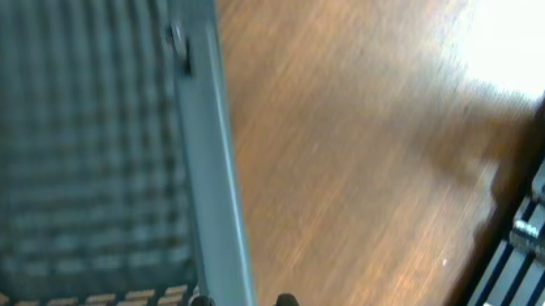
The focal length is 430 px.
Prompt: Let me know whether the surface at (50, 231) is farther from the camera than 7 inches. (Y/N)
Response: Y

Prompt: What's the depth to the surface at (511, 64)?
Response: 0.422 metres

